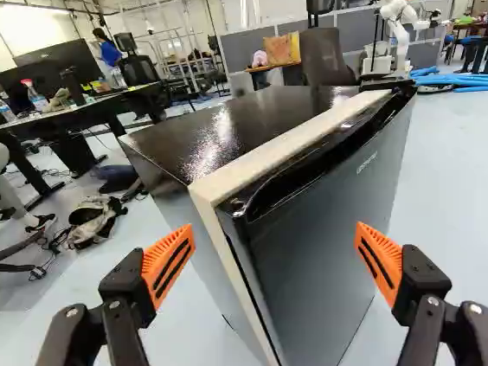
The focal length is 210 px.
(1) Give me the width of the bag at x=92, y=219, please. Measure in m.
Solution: My estimate is 0.29 meters.
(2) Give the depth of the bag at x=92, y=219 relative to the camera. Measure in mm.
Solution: The bag at x=92, y=219 sits about 1411 millimeters away.
